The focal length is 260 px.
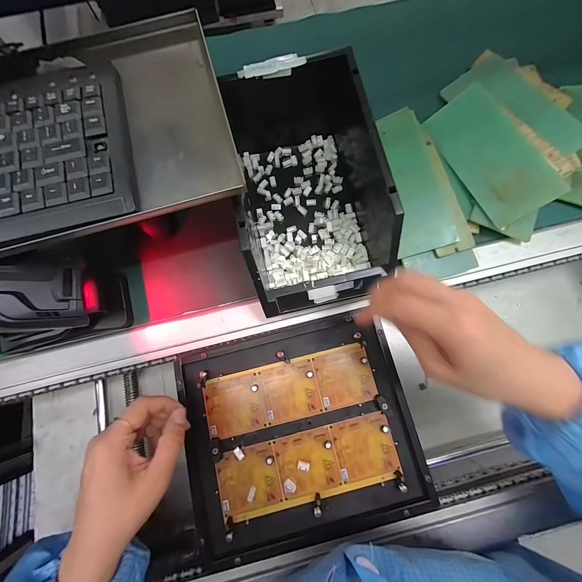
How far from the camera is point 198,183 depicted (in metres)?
0.220

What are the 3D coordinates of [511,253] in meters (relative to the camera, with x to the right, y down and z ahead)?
(0.299, -0.050, 0.350)

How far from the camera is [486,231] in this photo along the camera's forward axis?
1.178 ft

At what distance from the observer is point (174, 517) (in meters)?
0.383

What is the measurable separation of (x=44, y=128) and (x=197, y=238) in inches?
7.24

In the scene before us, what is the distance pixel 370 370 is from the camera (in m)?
0.327

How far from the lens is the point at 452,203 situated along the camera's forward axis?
334 mm

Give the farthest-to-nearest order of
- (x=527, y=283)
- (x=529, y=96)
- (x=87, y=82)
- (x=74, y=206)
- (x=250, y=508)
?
(x=527, y=283), (x=529, y=96), (x=250, y=508), (x=87, y=82), (x=74, y=206)

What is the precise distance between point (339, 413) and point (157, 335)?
0.254 m

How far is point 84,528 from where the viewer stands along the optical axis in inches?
7.93

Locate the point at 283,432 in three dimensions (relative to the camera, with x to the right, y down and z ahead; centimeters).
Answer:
(-0.9, 17.6, 32.0)

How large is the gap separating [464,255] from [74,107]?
1.431 ft

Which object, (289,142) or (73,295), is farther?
(289,142)

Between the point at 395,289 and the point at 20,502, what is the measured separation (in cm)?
81.8

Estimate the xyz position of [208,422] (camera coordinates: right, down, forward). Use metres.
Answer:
(-0.101, 0.162, 0.318)

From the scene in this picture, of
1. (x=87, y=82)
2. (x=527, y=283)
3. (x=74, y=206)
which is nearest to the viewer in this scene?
(x=74, y=206)

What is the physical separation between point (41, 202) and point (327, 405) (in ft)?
1.121

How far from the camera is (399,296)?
0.199 m

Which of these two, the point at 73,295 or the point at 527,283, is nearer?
the point at 73,295

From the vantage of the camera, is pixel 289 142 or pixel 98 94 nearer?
pixel 98 94

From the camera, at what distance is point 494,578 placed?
206 mm

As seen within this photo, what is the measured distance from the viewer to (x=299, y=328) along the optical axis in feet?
1.130

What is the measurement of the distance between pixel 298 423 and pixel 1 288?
31.9 cm
